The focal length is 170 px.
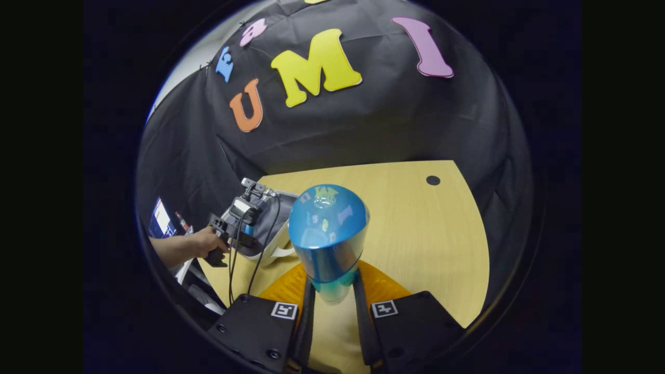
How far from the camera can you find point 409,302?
6.9 centimetres

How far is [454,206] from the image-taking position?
41.9 cm

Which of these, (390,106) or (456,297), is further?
(390,106)

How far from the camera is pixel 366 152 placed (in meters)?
0.723

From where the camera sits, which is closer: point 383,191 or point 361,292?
point 361,292

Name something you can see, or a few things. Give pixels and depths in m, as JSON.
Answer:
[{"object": "table", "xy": [431, 234], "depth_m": 0.387}, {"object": "blue-capped bottle", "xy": [328, 234], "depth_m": 0.070}]

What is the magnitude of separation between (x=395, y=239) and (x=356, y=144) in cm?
49.9

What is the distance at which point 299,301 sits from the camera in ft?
0.275

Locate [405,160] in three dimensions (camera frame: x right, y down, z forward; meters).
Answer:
(0.337, -0.215, 0.682)

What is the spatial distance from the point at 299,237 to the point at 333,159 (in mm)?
775

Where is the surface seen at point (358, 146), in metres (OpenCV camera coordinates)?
(0.130, -0.282, 0.710)

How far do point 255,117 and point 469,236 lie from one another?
1063 mm

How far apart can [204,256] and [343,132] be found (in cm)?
70.3

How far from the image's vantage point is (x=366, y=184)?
639 mm

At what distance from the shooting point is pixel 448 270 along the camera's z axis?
292 millimetres

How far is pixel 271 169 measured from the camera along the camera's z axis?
0.992 m

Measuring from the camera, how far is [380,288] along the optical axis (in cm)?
9.3

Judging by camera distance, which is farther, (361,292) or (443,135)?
(443,135)
